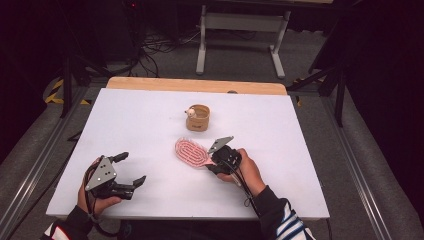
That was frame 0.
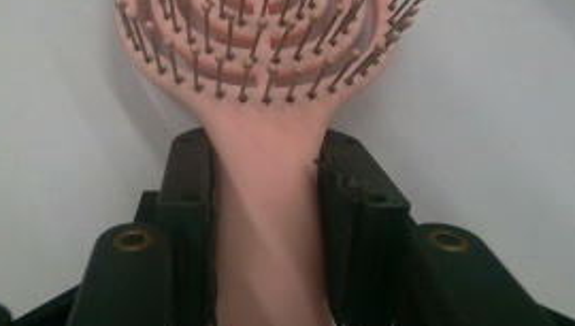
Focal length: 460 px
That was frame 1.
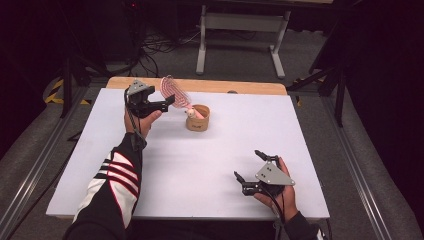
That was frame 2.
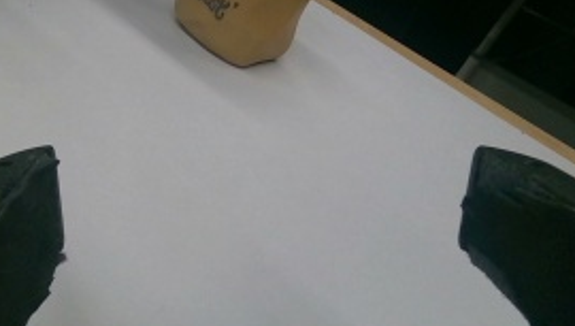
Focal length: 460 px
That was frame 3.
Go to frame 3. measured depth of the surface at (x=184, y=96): 9.9 inches
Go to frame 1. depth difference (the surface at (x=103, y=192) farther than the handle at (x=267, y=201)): 1.1 inches
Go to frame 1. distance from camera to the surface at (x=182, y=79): 3.4 inches
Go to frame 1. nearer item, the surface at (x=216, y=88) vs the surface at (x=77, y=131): The surface at (x=216, y=88)
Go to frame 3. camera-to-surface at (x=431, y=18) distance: 66.2 inches
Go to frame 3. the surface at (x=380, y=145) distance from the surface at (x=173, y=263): 6.6 inches
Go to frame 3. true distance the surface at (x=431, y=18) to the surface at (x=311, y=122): 61.3 inches
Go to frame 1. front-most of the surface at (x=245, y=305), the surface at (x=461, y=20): The surface at (x=245, y=305)
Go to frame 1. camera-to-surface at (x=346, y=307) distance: 3.0 inches
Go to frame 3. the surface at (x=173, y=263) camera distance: 6.6 inches
